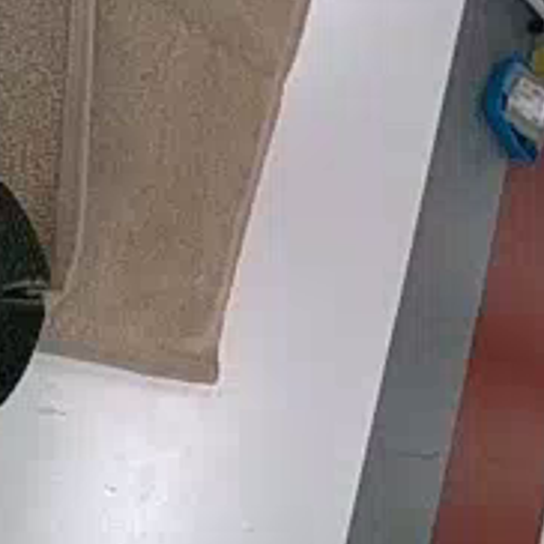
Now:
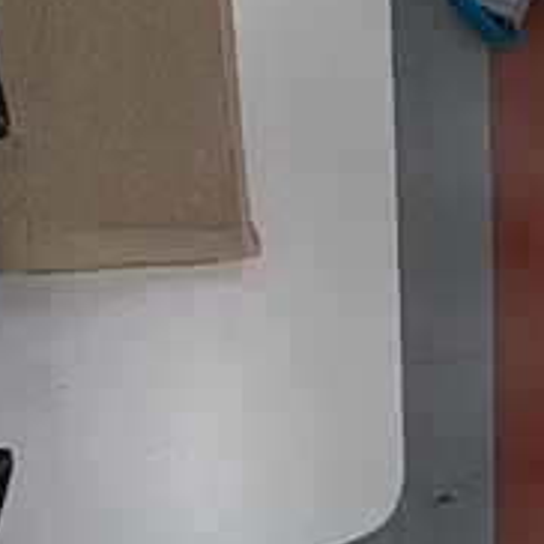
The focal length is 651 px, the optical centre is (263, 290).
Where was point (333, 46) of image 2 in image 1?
[345, 136]
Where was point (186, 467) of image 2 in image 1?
[100, 509]
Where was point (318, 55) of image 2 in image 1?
[328, 141]
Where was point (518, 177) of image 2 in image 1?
[509, 292]
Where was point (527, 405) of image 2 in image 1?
[470, 516]
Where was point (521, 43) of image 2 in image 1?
[539, 167]
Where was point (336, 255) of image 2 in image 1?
[300, 333]
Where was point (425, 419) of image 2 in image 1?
[366, 507]
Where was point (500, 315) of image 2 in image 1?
[463, 421]
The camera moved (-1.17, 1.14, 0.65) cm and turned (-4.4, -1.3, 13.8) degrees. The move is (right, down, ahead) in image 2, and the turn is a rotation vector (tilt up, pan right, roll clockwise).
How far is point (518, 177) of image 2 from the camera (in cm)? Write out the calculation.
Same point in image 1: (509, 292)
Lens distortion: small
Without the rotation = (509, 292) rotated by (4.4, 1.3, -13.8) degrees = (515, 181)
Parallax in y = 181 - 177 = 4 px, too small to triangulate
Estimated depth ≈ 223.3 cm
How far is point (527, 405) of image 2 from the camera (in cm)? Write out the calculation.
Same point in image 1: (470, 516)
Lens distortion: small
Without the rotation = (470, 516) rotated by (4.4, 1.3, -13.8) degrees = (523, 407)
Parallax in x = 523 - 527 = -4 px, too small to triangulate
Estimated depth ≈ 226.2 cm
